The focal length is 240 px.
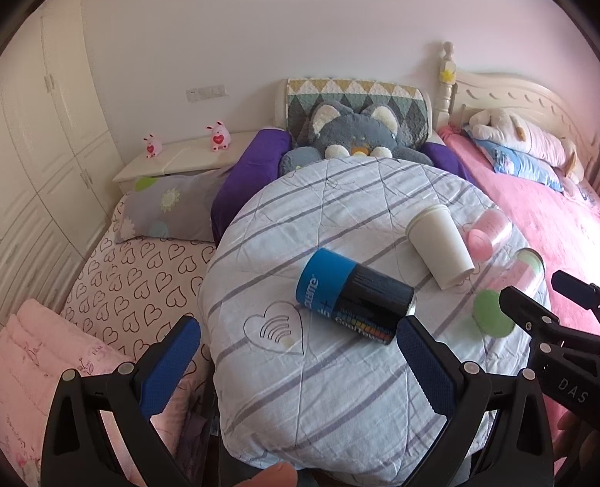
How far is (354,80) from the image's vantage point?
0.937 m

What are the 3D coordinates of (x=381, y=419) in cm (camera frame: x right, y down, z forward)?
(7.9, 16.6, 17.0)

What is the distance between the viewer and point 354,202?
0.387 m

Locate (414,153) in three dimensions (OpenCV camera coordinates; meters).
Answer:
(0.467, -0.371, 0.844)

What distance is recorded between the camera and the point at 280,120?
100.3cm

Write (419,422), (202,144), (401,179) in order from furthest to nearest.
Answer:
(202,144) > (401,179) > (419,422)

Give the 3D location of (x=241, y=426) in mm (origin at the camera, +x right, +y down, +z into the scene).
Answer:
(-66, 209, 207)

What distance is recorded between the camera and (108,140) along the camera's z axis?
50.19 inches

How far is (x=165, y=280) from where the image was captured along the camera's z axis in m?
0.820

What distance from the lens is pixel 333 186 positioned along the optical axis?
1.379ft

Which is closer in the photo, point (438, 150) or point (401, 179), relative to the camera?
point (401, 179)

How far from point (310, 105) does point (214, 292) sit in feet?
3.178

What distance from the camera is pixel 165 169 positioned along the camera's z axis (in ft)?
3.617

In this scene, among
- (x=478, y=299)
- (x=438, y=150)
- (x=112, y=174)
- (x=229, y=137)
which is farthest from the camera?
(x=112, y=174)

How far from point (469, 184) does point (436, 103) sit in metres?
0.897

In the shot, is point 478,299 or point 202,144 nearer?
point 478,299

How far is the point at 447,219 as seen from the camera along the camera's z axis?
263 mm

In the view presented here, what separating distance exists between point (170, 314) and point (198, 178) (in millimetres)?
607

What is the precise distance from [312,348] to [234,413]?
125 millimetres

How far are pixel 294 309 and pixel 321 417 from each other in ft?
0.408

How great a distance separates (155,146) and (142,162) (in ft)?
0.434

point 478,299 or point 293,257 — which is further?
point 293,257

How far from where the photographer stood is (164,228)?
94.8 centimetres
